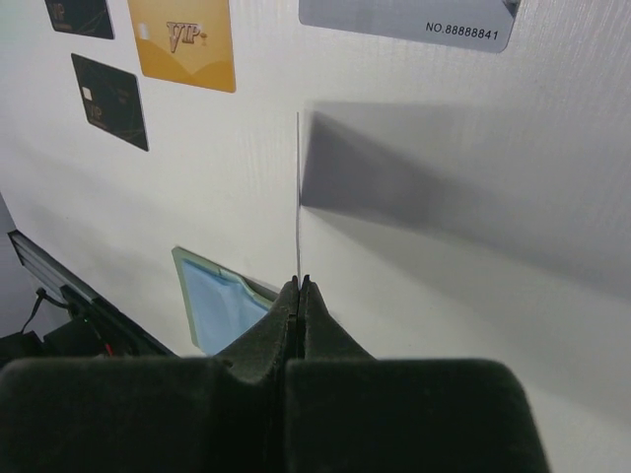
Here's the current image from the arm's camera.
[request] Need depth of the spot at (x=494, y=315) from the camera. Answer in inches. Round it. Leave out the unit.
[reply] 7
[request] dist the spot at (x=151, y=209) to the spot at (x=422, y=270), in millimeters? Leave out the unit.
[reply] 233
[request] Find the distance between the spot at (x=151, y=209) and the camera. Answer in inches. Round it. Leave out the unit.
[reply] 12
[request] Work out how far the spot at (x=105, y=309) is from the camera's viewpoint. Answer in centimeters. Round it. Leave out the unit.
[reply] 50
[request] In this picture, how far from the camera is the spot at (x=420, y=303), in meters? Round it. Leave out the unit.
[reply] 0.19
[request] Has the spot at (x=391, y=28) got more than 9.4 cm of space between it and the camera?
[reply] Yes.
